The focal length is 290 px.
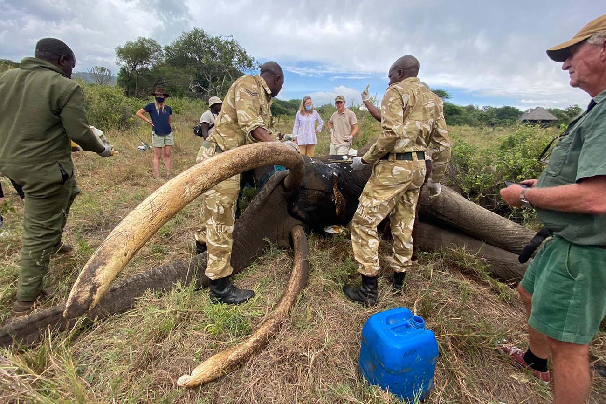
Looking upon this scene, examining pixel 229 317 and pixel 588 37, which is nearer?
pixel 588 37

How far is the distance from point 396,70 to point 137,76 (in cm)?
3298

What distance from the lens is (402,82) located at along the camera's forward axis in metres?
2.41

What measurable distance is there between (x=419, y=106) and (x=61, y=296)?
10.6 feet

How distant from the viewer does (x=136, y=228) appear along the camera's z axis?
117cm

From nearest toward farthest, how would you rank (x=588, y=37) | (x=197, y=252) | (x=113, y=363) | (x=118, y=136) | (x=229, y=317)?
(x=588, y=37)
(x=113, y=363)
(x=229, y=317)
(x=197, y=252)
(x=118, y=136)

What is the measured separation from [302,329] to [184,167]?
560 centimetres

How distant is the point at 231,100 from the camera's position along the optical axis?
2.31 m

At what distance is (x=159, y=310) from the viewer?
2021 mm

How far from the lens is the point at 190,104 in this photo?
1698 centimetres

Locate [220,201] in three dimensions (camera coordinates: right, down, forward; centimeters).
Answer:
(-63, 0, 219)

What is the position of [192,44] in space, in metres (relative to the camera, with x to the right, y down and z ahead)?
(-12.42, -17.67, 32.00)

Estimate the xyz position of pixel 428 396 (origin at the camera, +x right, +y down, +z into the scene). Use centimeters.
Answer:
(73, 114, 167)

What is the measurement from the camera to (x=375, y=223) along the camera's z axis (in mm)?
2332

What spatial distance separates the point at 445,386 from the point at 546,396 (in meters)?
0.63

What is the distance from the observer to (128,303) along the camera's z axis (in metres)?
2.11

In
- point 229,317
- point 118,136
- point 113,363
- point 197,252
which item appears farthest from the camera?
point 118,136

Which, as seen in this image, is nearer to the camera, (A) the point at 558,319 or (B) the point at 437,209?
(A) the point at 558,319

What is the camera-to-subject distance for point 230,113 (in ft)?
7.66

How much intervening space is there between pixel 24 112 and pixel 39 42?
57 centimetres

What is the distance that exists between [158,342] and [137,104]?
14.4m

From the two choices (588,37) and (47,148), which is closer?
(588,37)

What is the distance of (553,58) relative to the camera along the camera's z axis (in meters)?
1.58
